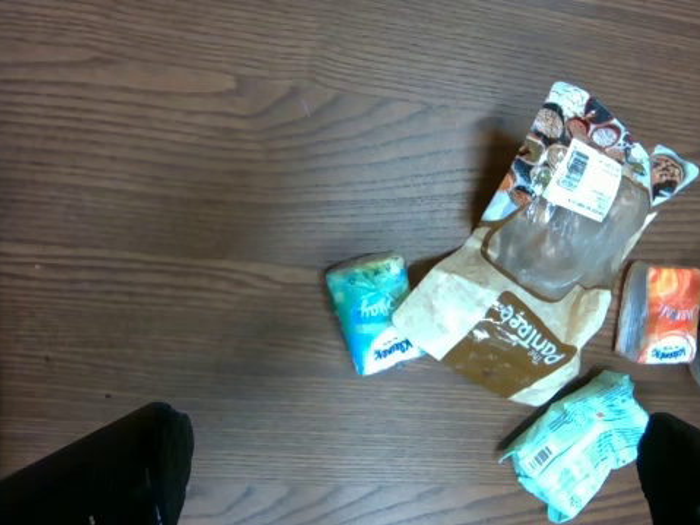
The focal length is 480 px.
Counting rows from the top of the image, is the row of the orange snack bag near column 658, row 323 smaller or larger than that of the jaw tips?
smaller
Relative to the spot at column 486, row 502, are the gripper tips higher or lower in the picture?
higher
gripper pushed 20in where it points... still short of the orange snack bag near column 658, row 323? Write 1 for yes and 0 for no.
0
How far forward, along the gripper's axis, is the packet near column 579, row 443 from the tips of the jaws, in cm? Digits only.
19.3
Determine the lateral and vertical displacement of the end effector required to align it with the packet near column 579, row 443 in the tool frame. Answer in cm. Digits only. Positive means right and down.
[+12.8, +20.8]
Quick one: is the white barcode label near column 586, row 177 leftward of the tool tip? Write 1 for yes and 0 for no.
0
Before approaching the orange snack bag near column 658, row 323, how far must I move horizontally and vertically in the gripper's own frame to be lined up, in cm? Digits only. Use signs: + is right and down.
[+18.4, +12.2]
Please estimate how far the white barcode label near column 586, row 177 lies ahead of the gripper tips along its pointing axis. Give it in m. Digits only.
0.218
